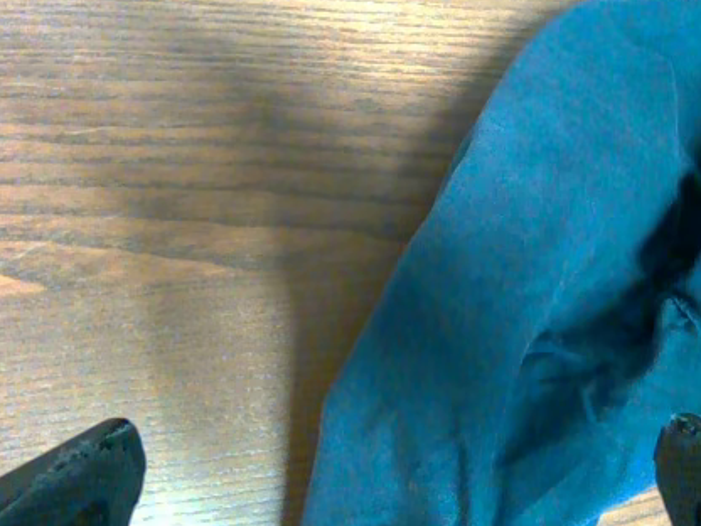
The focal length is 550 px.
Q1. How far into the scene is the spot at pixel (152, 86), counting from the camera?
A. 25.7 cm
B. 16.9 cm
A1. A.

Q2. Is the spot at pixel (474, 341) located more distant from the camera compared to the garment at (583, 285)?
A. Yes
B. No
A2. B.

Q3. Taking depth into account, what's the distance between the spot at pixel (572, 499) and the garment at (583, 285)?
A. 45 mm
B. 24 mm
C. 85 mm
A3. C.

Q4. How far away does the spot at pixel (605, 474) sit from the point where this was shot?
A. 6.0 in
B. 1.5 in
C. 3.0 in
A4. A.

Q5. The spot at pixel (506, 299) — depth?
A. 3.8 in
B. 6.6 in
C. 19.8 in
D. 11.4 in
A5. B.

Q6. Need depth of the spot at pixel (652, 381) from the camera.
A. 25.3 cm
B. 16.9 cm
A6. B.

